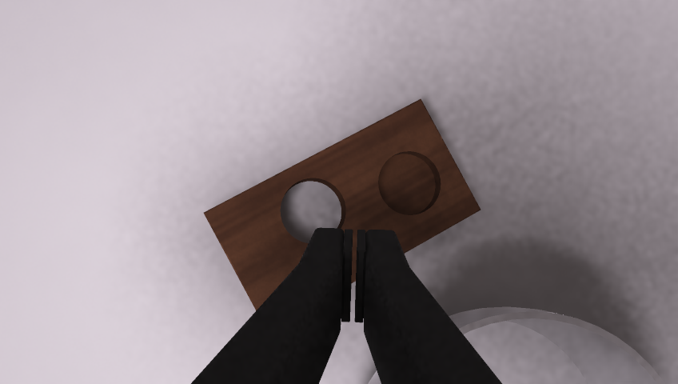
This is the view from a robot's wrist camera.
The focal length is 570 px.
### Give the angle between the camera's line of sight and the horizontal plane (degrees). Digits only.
81

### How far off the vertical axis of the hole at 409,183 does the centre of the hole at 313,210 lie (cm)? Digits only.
3.5

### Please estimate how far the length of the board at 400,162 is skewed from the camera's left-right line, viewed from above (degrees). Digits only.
29

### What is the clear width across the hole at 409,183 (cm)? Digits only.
2.3

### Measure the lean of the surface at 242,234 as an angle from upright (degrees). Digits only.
90

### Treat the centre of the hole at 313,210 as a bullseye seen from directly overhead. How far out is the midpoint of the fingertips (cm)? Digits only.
1.7

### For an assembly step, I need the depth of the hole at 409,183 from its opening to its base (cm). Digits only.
0.7

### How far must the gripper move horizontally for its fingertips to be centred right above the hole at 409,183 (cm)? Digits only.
3.8

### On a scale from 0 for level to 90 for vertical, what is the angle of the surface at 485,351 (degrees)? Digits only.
0

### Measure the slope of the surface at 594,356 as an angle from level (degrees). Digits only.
80

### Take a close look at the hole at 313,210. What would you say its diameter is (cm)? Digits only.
2.3

